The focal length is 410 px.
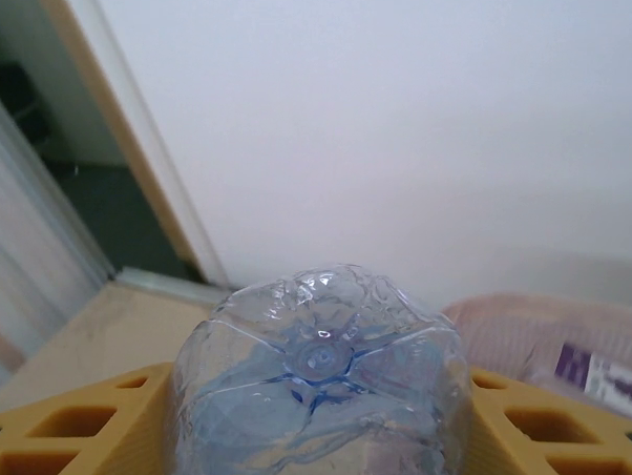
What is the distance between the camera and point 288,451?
67mm

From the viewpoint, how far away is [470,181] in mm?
508

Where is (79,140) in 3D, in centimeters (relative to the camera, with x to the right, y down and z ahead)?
(-203.9, -83.6, 348.7)

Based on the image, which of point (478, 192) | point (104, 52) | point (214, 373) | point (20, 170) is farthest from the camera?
point (20, 170)

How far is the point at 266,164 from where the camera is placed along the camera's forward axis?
64.3cm

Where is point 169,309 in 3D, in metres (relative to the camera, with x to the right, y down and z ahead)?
(-0.295, 0.145, 0.826)

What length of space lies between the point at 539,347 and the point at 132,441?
0.326 metres

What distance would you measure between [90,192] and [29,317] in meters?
2.738

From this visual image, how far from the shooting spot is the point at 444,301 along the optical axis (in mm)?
664

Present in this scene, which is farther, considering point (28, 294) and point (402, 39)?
point (28, 294)

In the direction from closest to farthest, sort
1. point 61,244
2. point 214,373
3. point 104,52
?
point 214,373 < point 104,52 < point 61,244

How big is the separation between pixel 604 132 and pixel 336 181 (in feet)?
1.049

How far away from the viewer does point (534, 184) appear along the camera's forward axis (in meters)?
0.475

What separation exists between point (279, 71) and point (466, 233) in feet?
1.068

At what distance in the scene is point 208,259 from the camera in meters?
0.900

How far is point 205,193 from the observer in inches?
29.99

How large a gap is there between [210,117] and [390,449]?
2.060 feet

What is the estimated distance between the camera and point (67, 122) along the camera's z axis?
3396 millimetres

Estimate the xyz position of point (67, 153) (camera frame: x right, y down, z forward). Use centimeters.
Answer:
(-227.5, -76.5, 370.8)

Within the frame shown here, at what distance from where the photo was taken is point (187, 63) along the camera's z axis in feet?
1.908

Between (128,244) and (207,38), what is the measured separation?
227.4 cm

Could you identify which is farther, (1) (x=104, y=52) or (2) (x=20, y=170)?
(2) (x=20, y=170)

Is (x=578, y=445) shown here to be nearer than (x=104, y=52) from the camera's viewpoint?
Yes
